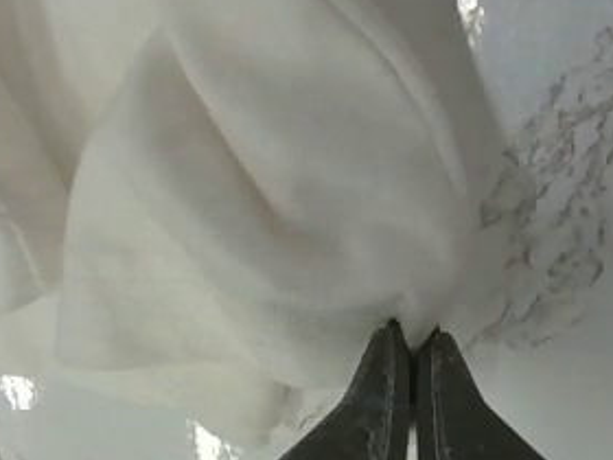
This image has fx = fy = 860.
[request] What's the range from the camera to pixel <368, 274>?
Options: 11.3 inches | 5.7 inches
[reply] 5.7 inches
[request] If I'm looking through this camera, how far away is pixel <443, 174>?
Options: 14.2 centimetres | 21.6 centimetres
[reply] 14.2 centimetres
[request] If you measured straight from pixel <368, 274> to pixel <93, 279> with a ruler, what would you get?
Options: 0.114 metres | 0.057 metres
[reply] 0.057 metres
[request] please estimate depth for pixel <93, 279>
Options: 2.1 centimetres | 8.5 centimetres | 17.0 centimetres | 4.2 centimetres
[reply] 17.0 centimetres
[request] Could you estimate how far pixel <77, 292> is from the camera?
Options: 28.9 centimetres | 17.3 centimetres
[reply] 17.3 centimetres
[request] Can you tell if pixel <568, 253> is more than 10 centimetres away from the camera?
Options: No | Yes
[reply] Yes
